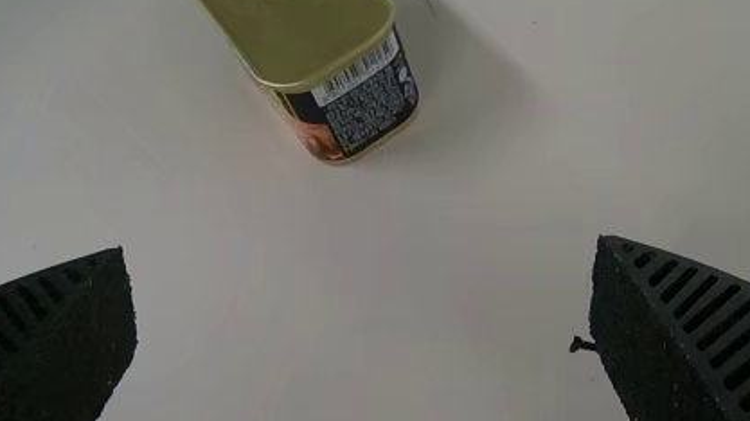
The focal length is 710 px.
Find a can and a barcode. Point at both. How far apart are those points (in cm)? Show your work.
Can: at (299, 9), depth ~ 26.2 cm
Barcode: at (376, 60), depth ~ 25.0 cm
Offset in the image plane ~ 3.7 cm
Depth offset = 26.2 - 25.0 = 1.2 cm
Straight-line distance = sqrt(offset in the image plane**2 + depth offset**2) = sqrt(3.7**2 + 1.2**2) = 3.9 cm
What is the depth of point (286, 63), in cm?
24.8
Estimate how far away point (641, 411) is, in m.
0.11
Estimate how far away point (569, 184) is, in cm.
25.3
